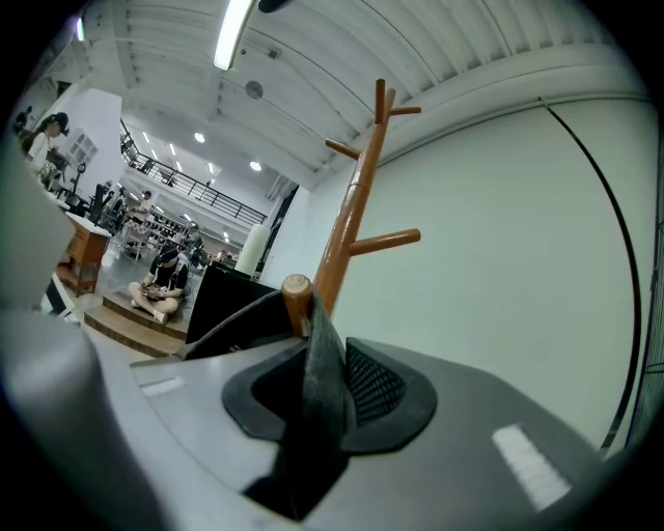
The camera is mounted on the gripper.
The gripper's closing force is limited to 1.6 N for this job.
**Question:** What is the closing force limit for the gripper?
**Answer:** 1.6 N

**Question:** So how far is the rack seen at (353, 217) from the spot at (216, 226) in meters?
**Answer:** 8.01 meters.

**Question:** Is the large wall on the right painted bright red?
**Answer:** No, the wall on the right is a pale, whitish colour.

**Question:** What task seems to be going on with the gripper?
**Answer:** Handling something at a wooden coat rack

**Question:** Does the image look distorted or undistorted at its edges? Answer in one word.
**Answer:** Distorted

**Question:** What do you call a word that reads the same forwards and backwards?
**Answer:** A palindrome

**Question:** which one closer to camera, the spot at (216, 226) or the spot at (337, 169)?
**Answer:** The spot at (337, 169).

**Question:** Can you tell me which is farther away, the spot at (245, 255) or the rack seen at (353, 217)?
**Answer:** The spot at (245, 255).

